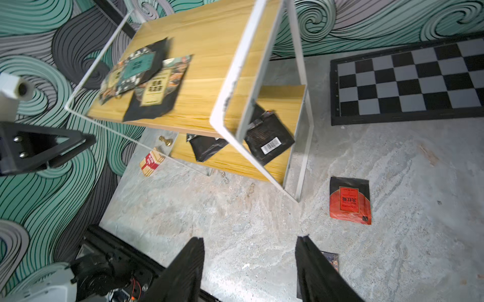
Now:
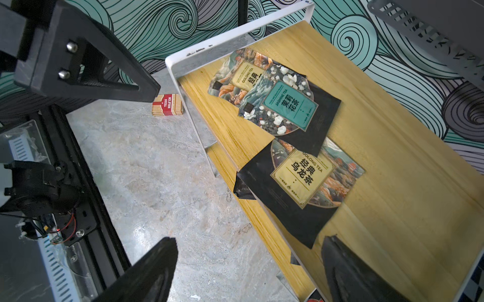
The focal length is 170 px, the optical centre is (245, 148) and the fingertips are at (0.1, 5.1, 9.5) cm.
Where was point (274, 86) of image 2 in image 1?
[127, 66]
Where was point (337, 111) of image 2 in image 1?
[170, 44]
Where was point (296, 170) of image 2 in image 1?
[151, 90]
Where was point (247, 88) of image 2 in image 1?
[116, 82]
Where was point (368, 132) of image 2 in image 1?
[192, 35]
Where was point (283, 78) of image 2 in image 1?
[132, 58]
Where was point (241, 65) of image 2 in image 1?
[111, 76]
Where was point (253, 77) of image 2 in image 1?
[118, 74]
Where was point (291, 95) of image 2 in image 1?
[137, 61]
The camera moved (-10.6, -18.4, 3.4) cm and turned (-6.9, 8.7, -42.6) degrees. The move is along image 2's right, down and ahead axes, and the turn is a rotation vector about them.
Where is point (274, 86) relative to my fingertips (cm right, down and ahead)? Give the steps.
Same point in image 1: (127, 66)
Lens distortion: small
With the camera's turn undone = (127, 66) rotated by (6.9, -8.7, 42.6) degrees = (190, -52)
Disparity in y = -52 - 86 = -138 px
Pixels from centre = -52 - 148 = -200 px
Depth = (focal length · move down - pixels from centre · move ahead) / disparity = (170 · (-18.4) - (-200) · 3.4) / (-138) = (-3128 - (-680)) / (-138) = -2448 / (-138) = 17.7 cm
Right of the camera ≈ 3.0 cm
Down from the camera ≈ -6.1 cm
From the fingertips = (right, down, depth) - fingertips = (3.0, -6.1, 17.7) - (0.1, 5.1, 9.5) = (2.9, -11.2, 8.2) cm
Between the fingers? no
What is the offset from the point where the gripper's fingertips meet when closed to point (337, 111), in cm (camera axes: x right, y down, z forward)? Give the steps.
Same point in image 1: (170, 44)
Lens distortion: small
With the camera's turn undone = (170, 44) rotated by (6.9, -8.7, 42.6) degrees = (245, -28)
Disparity in y = -28 - 111 = -139 px
Pixels from centre = -28 - 148 = -176 px
Depth = (focal length · move down - pixels from centre · move ahead) / disparity = (170 · (-18.4) - (-176) · 3.4) / (-139) = (-3128 - (-598.4)) / (-139) = -2529.6 / (-139) = 18.2 cm
Right of the camera ≈ 9.8 cm
Down from the camera ≈ -3.7 cm
From the fingertips = (right, down, depth) - fingertips = (9.8, -3.7, 18.2) - (0.1, 5.1, 9.5) = (9.7, -8.8, 8.7) cm
Between the fingers? no
